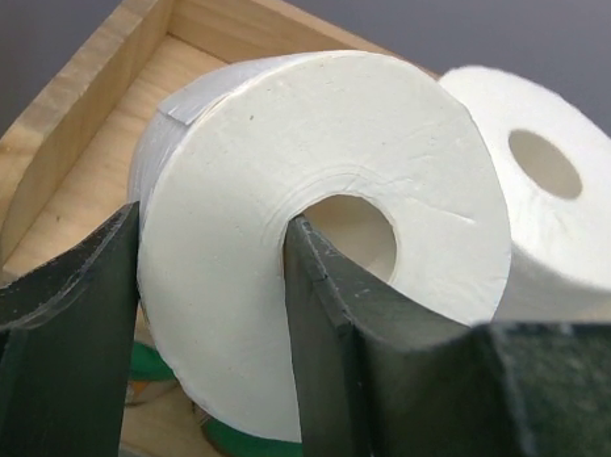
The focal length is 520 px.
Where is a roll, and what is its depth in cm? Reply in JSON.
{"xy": [346, 137], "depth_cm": 13.2}
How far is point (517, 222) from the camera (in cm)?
18.3
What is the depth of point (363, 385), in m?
0.058
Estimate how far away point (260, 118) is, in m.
0.126
